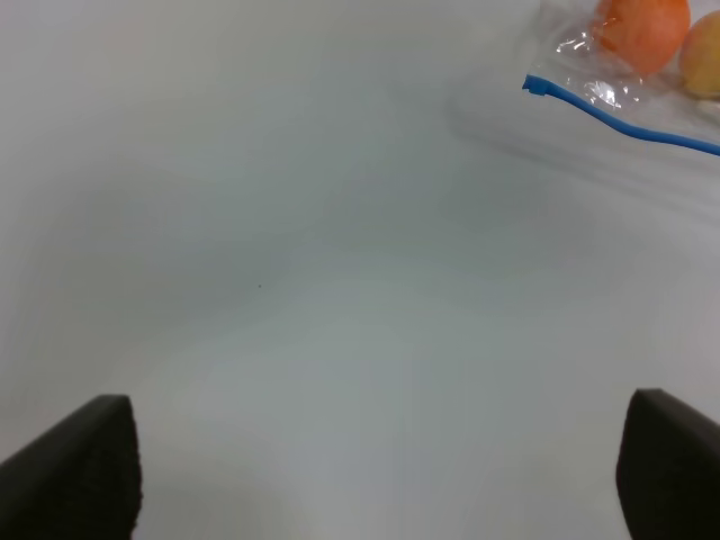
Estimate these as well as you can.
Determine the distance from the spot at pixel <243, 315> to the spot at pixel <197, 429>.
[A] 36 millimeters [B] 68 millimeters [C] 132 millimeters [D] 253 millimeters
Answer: [B]
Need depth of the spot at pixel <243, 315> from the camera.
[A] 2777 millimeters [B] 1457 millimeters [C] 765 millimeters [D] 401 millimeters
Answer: [D]
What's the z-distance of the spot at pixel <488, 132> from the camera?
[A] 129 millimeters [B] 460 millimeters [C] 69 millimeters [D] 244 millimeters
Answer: [B]
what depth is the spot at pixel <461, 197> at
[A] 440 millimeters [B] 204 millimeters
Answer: [A]
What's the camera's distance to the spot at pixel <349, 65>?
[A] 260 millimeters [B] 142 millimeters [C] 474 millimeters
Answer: [C]
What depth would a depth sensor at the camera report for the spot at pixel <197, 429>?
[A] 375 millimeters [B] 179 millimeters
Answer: [A]
